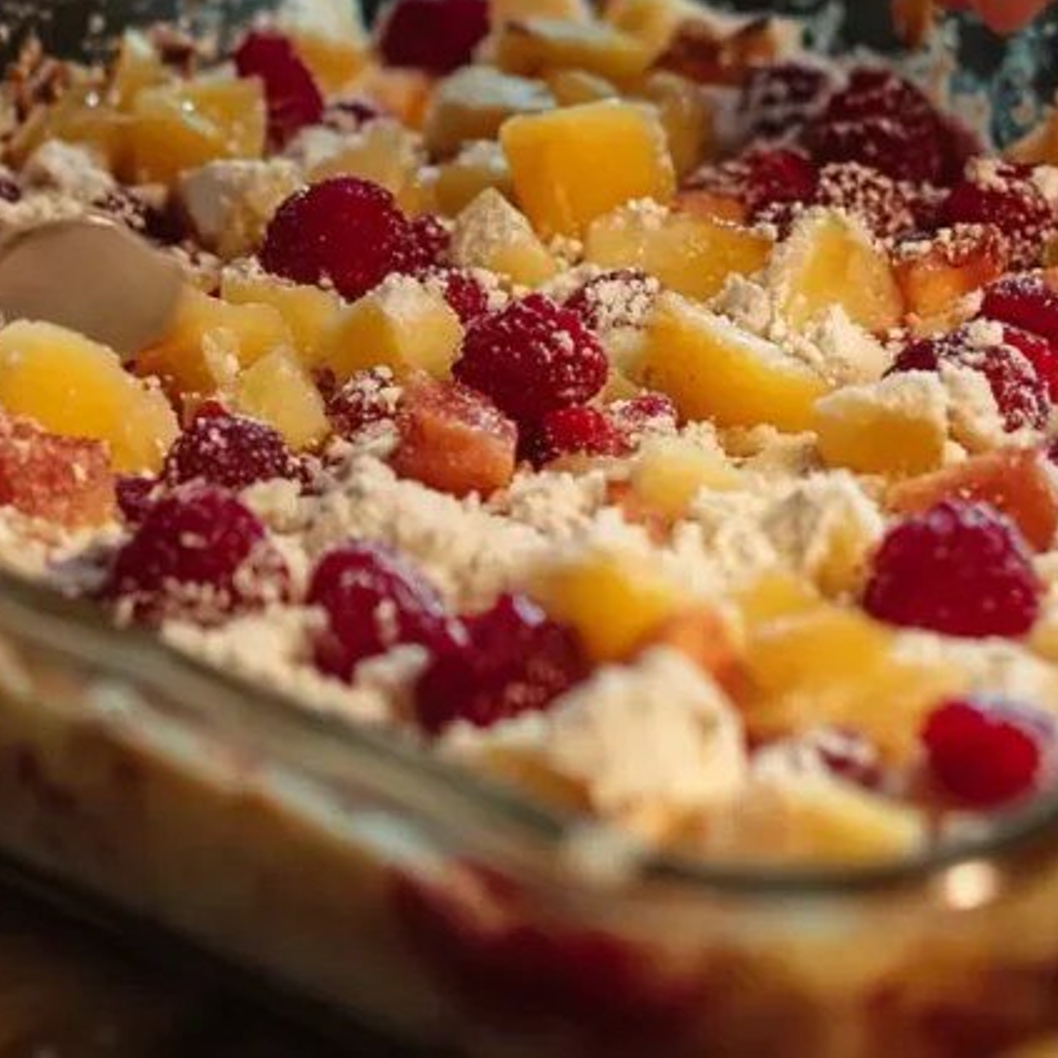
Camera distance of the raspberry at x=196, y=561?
About 56.7 centimeters from the camera.
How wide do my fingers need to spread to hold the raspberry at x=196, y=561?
roughly 2.0 centimeters
